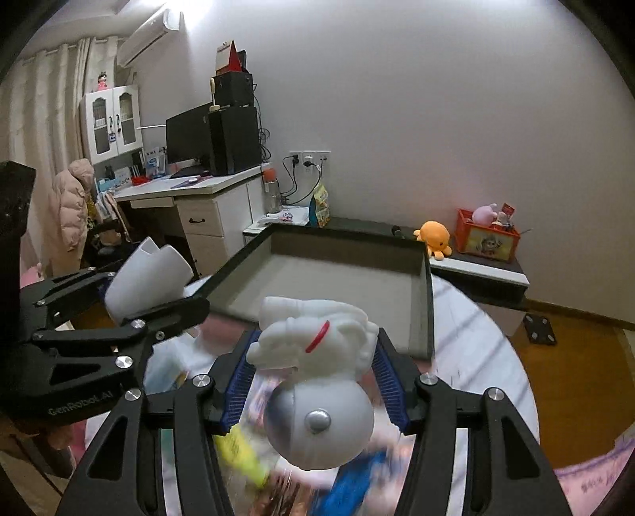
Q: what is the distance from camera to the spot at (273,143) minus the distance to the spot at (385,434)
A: Approximately 113.8 centimetres
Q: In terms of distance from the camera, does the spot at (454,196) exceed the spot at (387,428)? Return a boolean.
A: True
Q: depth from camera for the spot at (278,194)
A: Approximately 138.3 centimetres
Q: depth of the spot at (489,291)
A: Approximately 91.3 centimetres
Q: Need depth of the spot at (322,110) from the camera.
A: Approximately 111.2 centimetres
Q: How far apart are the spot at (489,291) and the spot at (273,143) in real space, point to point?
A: Approximately 142.1 centimetres
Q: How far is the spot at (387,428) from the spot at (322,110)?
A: Approximately 137.3 centimetres
